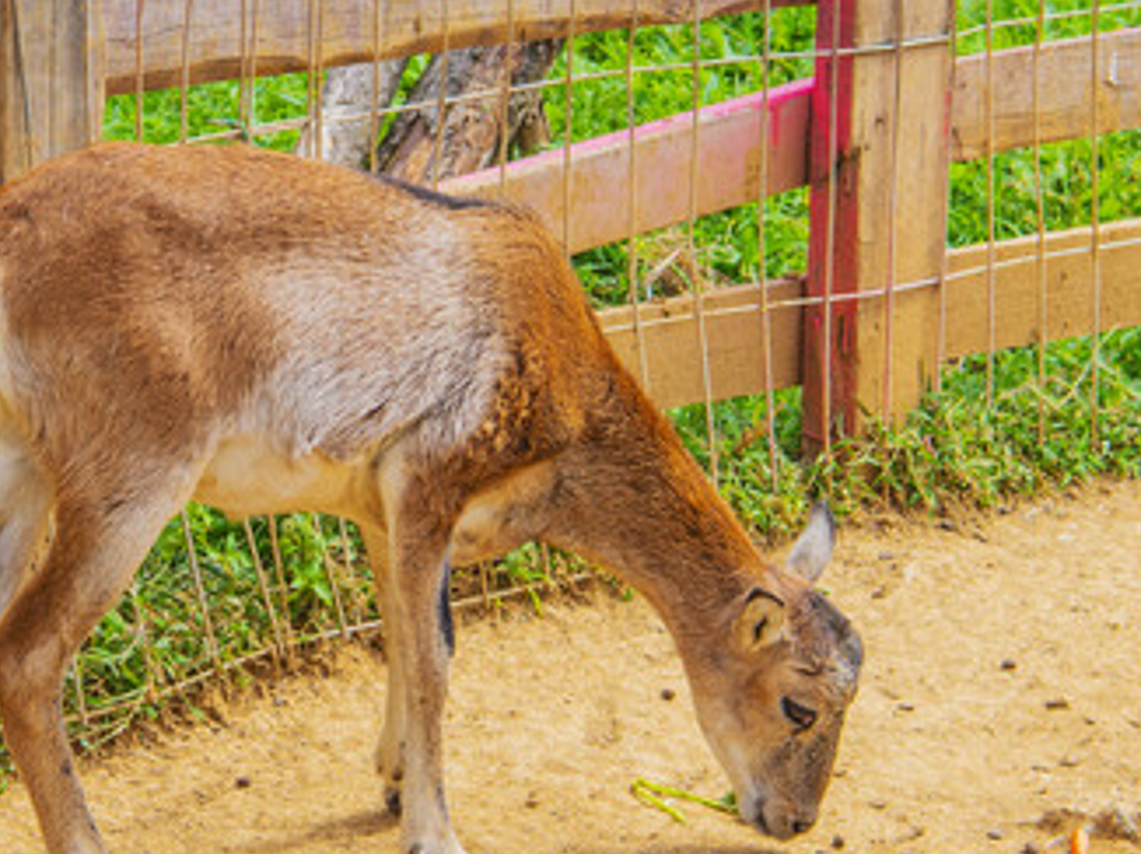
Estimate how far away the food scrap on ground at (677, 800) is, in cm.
587.3
